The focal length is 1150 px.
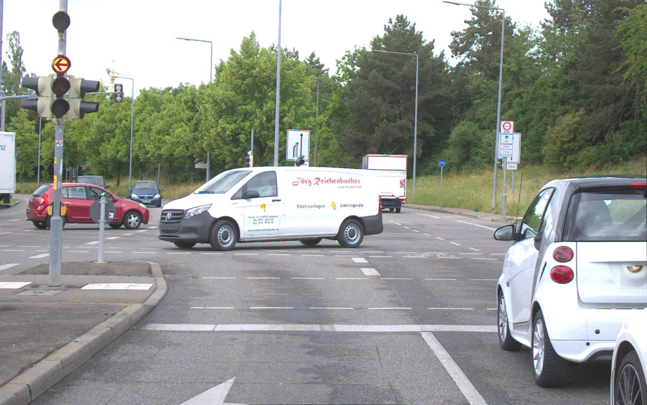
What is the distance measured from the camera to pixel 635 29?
74.7 metres

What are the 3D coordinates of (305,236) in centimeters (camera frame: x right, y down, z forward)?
(-36, 85, 2609)

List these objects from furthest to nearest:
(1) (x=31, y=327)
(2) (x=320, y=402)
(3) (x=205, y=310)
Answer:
(3) (x=205, y=310), (1) (x=31, y=327), (2) (x=320, y=402)

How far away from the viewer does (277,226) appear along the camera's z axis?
25.6 m

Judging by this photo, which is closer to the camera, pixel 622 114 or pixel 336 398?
pixel 336 398

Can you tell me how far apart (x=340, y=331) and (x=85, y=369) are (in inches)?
131

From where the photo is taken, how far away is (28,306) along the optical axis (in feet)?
40.9

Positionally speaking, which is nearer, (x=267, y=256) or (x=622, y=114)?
(x=267, y=256)

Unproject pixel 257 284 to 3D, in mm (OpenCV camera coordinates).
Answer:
(-932, 1247, 16910)

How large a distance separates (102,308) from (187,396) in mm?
4359

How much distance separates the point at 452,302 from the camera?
14579mm

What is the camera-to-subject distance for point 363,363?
31.7 feet

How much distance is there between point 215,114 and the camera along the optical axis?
7739 centimetres

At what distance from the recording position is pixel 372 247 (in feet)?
88.5

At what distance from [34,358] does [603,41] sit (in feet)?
246

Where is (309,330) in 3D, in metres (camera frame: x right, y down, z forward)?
(-0.12, 1.33, 11.71)

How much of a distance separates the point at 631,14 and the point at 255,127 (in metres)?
27.2

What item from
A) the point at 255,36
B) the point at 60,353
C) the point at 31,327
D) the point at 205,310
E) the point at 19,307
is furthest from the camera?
the point at 255,36

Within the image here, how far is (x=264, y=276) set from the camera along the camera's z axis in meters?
18.1

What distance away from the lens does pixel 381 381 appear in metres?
8.80

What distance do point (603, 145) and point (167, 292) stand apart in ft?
220

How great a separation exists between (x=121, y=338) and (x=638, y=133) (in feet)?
228

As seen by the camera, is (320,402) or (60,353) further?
(60,353)
